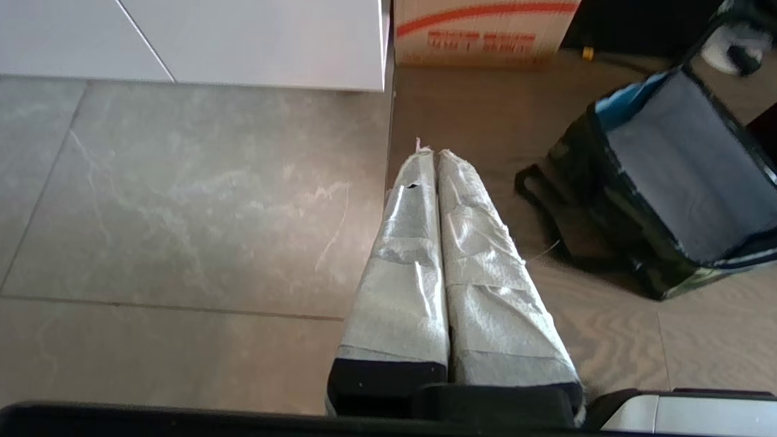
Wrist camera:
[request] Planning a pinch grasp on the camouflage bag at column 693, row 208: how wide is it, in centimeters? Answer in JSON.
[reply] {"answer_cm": 29.6}
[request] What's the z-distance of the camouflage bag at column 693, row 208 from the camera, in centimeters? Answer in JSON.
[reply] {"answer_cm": 75.4}
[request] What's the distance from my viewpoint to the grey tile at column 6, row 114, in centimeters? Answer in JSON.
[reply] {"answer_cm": 84.2}
